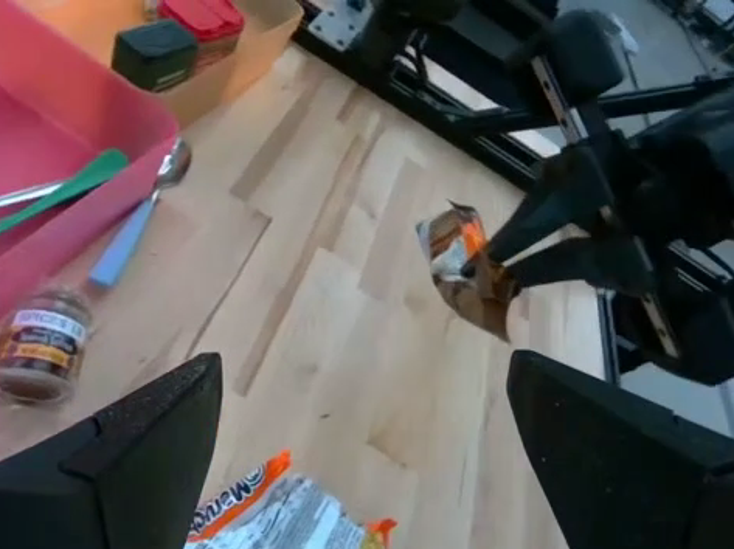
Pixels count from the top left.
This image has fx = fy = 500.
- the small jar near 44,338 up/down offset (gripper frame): down by 5.5cm
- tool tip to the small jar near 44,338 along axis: 12.6cm
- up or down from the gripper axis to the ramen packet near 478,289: down
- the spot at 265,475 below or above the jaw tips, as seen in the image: below
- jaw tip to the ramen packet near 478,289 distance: 15.9cm
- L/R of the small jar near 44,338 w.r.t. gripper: left
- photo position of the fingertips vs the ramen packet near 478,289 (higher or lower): lower
